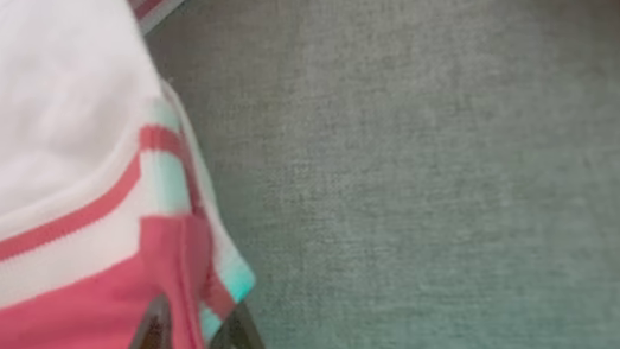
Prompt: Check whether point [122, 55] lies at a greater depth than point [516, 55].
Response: No

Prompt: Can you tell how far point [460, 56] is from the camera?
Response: 15 centimeters

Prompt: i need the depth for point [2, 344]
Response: 11 centimeters

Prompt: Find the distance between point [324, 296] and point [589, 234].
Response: 5 centimeters

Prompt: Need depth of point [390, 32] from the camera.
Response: 16 centimeters

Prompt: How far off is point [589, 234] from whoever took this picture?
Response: 13 centimeters

